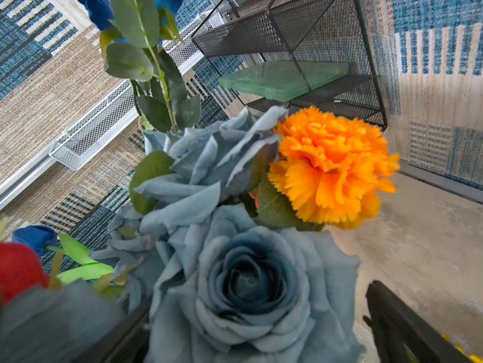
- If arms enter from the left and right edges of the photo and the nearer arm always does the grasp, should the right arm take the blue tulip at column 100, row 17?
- No.
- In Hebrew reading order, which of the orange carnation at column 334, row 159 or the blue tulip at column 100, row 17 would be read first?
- The orange carnation.
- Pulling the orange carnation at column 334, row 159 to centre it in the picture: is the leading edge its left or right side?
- Left.
